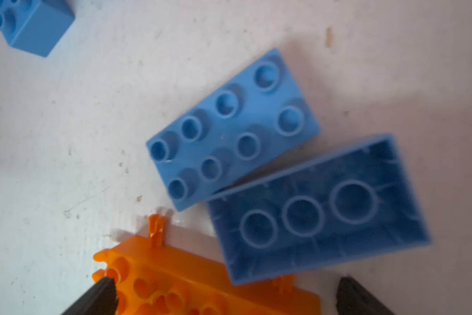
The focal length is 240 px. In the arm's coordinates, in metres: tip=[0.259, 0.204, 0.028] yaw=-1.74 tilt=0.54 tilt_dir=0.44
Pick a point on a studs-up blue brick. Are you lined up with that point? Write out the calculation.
Studs-up blue brick: pixel (254, 118)
Spot straight below the gripper: (228, 291)
Error right in the picture: about 0.011 m
Error up in the picture: about 0.063 m
Picture right, in the arm's axes = (cos(yaw), sin(yaw)) = (cos(-1.74), sin(-1.74)) = (-0.168, -0.986)
Picture up, in the arm's axes = (-sin(yaw), cos(yaw)) = (0.986, -0.168)
Move = error right * picture right + error up * picture up = 0.011 * (-0.168, -0.986) + 0.063 * (0.986, -0.168) = (0.060, -0.021) m
Goal = tip + move = (0.259, 0.204) + (0.060, -0.021) = (0.319, 0.183) m
Length of the move = sqrt(0.060^2 + (-0.021)^2) = 0.064 m
Lined up (within 0.02 m)? 0.064 >= 0.02, so no
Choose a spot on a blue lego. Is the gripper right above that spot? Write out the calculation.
Blue lego: pixel (32, 15)
Spot straight below the gripper: (228, 291)
Error right in the picture: about -0.105 m
Error up in the picture: about 0.115 m
Picture right, in the arm's axes = (cos(yaw), sin(yaw)) = (cos(-1.74), sin(-1.74)) = (-0.168, -0.986)
Picture up, in the arm's axes = (-sin(yaw), cos(yaw)) = (0.986, -0.168)
Move = error right * picture right + error up * picture up = -0.105 * (-0.168, -0.986) + 0.115 * (0.986, -0.168) = (0.131, 0.084) m
Goal = tip + move = (0.259, 0.204) + (0.131, 0.084) = (0.390, 0.288) m
Length of the move = sqrt(0.131^2 + 0.084^2) = 0.156 m
Lined up (within 0.02 m)? 0.156 >= 0.02, so no
